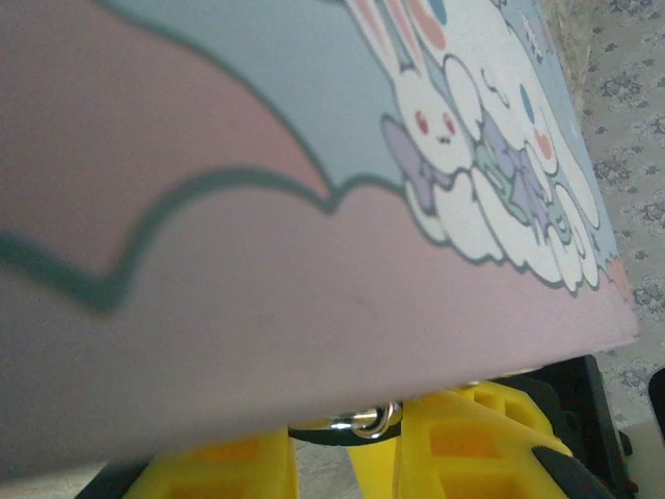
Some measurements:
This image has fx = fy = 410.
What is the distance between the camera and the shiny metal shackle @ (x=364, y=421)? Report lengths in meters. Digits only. 0.071
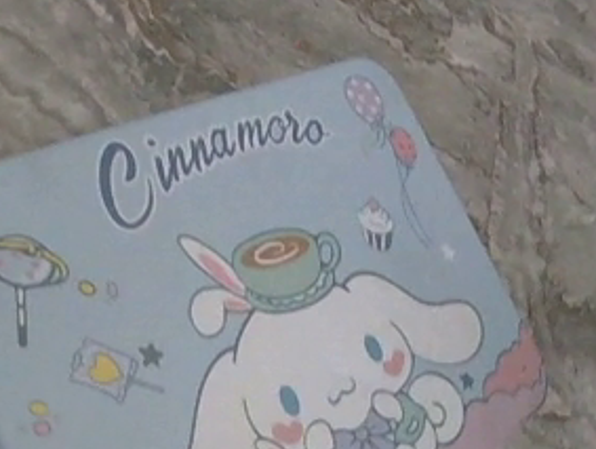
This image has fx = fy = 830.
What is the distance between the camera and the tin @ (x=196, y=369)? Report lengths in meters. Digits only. 0.198
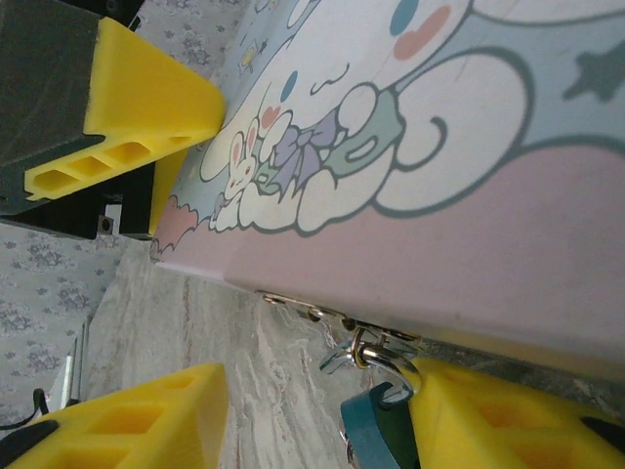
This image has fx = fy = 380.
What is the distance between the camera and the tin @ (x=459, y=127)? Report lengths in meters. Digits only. 0.039
